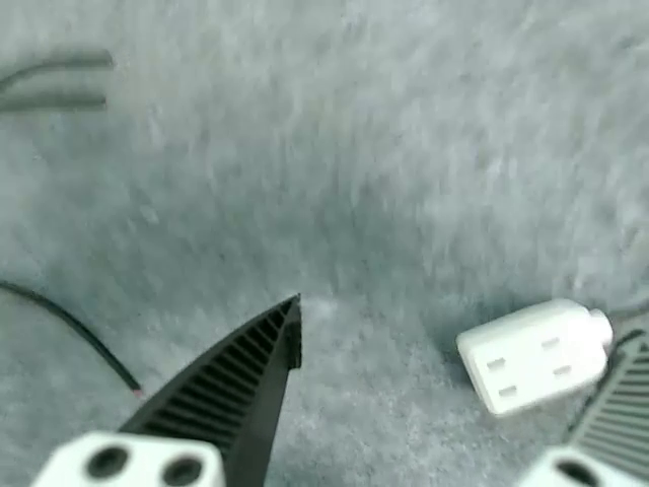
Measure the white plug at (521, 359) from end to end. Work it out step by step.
Actual span ≈ 5.6 cm
Edges: (470, 379), (610, 326)
Span in pixels = √((610 − 470)² + (379 − 326)²) = 150 px
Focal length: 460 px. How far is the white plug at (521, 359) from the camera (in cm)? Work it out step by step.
Distance = focal length × actual span ÷ span in pixels = 460 × 5.6 ÷ 150 = 17.2 cm
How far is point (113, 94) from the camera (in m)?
0.22
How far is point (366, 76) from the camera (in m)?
0.20
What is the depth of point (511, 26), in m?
0.19
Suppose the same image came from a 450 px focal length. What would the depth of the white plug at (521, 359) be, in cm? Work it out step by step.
Distance = focal length × actual span ÷ span in pixels = 450 × 5.6 ÷ 150 = 16.8 cm
